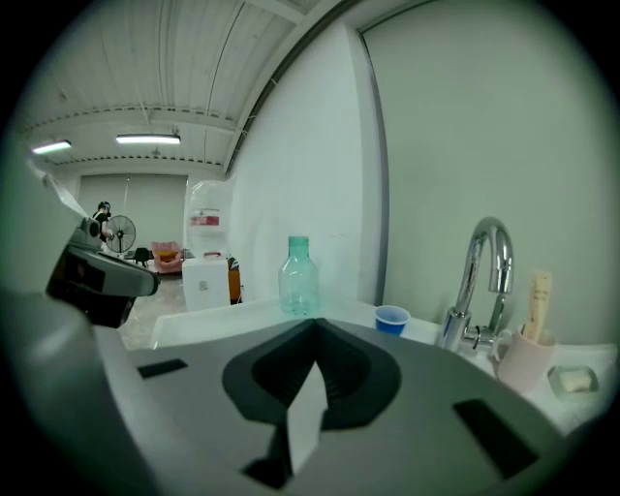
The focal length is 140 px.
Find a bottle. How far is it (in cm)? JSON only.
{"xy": [297, 278], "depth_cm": 41.0}
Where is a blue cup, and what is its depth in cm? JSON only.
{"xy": [390, 319], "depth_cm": 25.4}
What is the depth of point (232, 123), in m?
1.767
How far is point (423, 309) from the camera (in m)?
0.353
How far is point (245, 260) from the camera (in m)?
1.556
